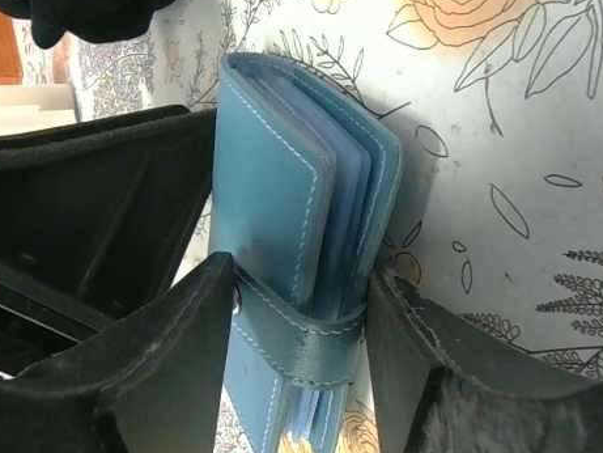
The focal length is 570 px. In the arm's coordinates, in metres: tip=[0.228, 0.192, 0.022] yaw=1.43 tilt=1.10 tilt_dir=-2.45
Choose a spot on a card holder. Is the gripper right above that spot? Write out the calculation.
Card holder: pixel (276, 180)
Going straight down, the gripper lands at: (296, 268)
Offset right in the image ≈ 0.004 m
Offset up in the image ≈ 0.025 m
Image right, in the arm's axes = (cos(yaw), sin(yaw)) = (cos(1.43), sin(1.43)) = (0.140, 0.990)
Image up, in the arm's axes = (-sin(yaw), cos(yaw)) = (-0.990, 0.140)
Move = offset right × image right + offset up × image up = 0.004 × (0.140, 0.990) + 0.025 × (-0.990, 0.140) = (-0.024, 0.007) m
Goal = tip + move = (0.228, 0.192) + (-0.024, 0.007) = (0.204, 0.199) m
Distance to move = √((-0.024)² + 0.007²) = 0.025 m
Lined up (within 0.02 m)? 0.025 ≥ 0.02, so no
